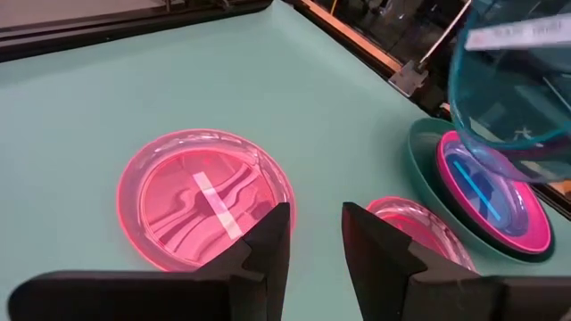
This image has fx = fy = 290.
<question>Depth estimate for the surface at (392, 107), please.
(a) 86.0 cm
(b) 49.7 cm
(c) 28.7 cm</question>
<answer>b</answer>
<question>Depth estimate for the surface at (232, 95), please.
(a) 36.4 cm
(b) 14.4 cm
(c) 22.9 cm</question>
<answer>a</answer>
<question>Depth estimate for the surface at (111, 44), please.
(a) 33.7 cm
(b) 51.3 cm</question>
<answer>a</answer>
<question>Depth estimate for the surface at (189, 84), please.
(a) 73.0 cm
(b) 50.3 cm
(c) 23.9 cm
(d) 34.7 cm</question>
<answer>d</answer>
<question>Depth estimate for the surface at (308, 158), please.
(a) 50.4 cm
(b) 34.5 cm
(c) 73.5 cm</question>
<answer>b</answer>
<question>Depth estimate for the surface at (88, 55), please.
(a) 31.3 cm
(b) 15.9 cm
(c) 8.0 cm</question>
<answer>a</answer>
